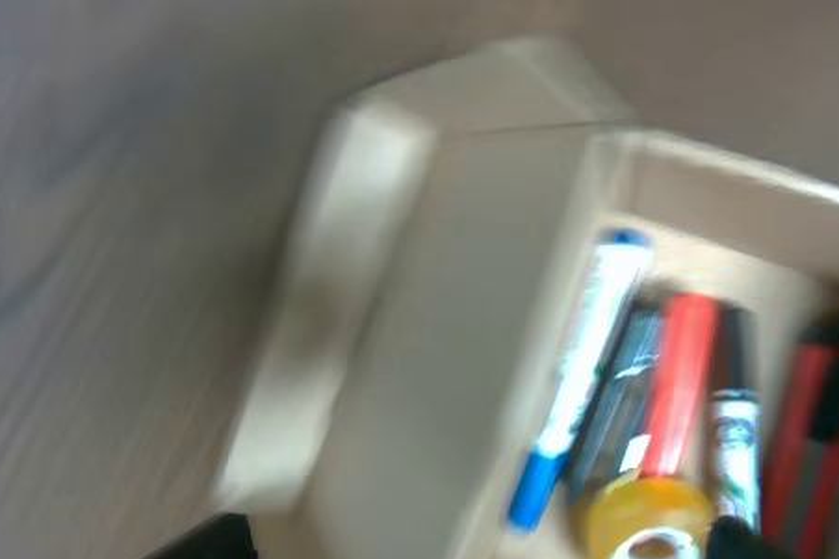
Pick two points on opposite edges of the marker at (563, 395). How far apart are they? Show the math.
True size: about 14.0 cm
Endpoints: (510, 521), (633, 230)
Size in pixels = sqrt((633 - 510)^2 + (521 - 230)^2) = 316 px
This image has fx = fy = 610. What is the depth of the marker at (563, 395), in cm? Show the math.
Distance from the camera = focal length * true size / size in pixels = 610 * 14.0 / 316 = 27.0 cm
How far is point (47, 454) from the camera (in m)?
0.335
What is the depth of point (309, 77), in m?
0.309
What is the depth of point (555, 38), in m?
0.284
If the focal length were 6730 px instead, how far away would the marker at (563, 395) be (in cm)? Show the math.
Distance from the camera = focal length * true size / size in pixels = 6730 * 14.0 / 316 = 298.2 cm
